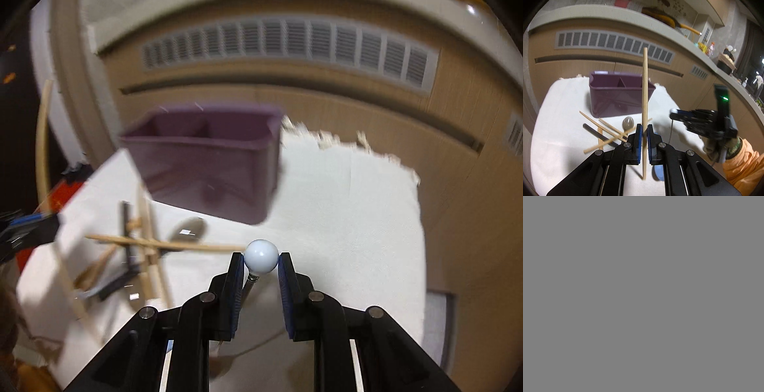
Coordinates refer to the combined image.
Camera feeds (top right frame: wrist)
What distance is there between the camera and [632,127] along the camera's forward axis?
26.1cm

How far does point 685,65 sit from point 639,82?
1.248 ft

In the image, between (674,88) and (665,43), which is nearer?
(665,43)

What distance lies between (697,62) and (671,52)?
0.263 meters

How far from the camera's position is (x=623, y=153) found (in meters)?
0.069

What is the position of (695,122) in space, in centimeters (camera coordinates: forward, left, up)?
(16.6, -10.6, -4.2)

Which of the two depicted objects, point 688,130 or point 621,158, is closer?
point 621,158

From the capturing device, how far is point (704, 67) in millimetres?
592

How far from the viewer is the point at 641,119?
304 mm

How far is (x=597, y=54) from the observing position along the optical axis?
31.3 centimetres

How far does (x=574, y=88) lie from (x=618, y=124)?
9.02 inches

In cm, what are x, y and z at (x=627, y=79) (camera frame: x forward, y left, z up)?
(29.2, 5.5, 7.2)

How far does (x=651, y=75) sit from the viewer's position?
486 millimetres

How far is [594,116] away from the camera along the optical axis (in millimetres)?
236

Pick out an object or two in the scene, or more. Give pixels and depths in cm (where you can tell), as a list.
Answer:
- dark utensil [595,133]: 20.1 cm
- blue spoon [658,173]: 16.9 cm
- purple divided caddy [613,96]: 21.8 cm
- white cloth [560,113]
- grey translucent spoon [628,123]: 26.3 cm
- wooden chopstick [645,90]

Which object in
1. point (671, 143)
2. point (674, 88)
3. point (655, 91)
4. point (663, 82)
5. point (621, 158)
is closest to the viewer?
point (621, 158)

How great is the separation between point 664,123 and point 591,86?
0.268m

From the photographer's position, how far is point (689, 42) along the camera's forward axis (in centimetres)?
38.1
